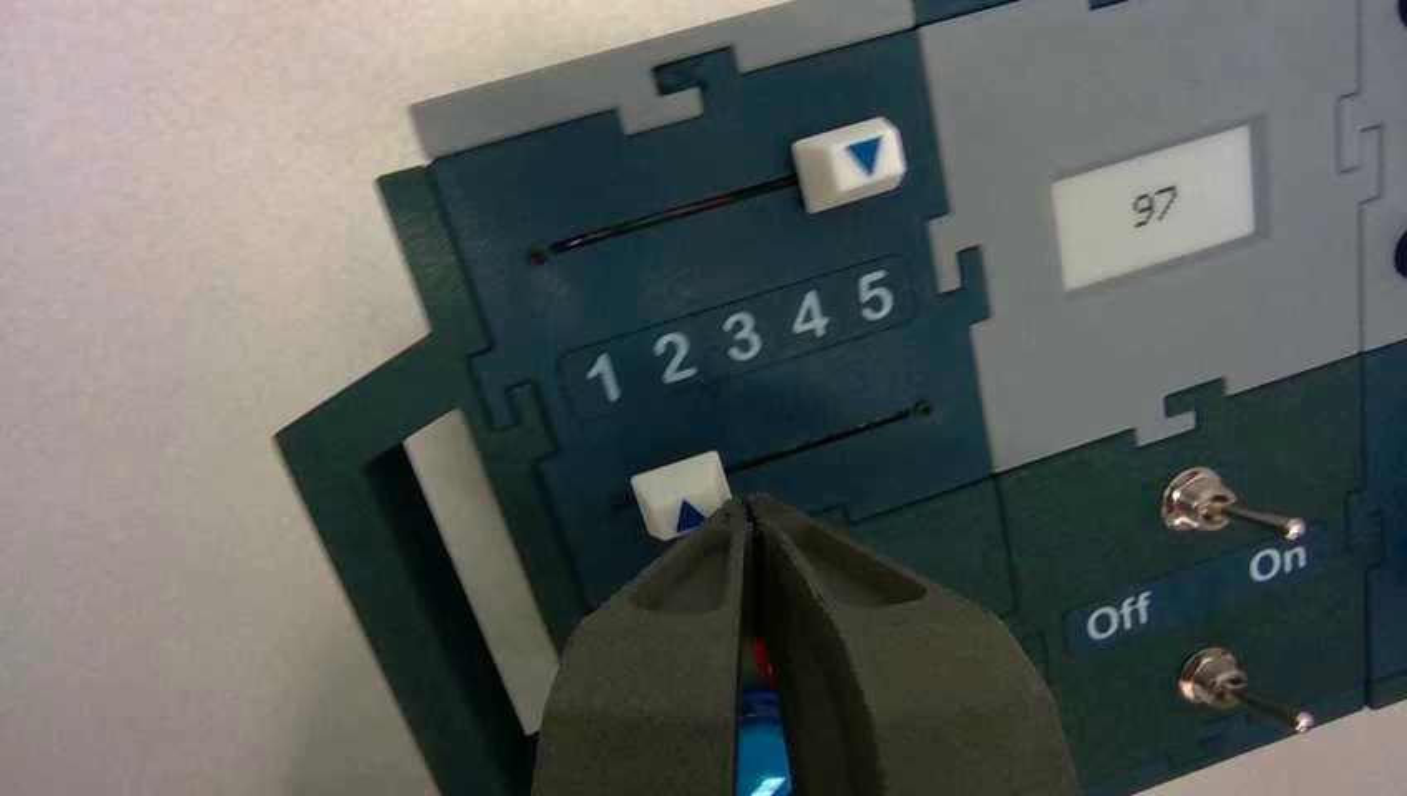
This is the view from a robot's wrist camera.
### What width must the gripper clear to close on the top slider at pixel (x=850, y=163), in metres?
Roughly 0.013 m.

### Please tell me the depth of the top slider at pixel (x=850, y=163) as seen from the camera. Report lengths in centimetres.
Roughly 12.8 cm.

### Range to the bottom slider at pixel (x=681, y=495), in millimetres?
Roughly 146 mm.

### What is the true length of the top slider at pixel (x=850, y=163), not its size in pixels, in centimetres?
Roughly 1.9 cm.

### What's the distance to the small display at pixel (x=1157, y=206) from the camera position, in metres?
Roughly 0.157 m.

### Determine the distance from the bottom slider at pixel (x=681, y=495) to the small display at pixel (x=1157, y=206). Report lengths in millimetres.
Roughly 122 mm.

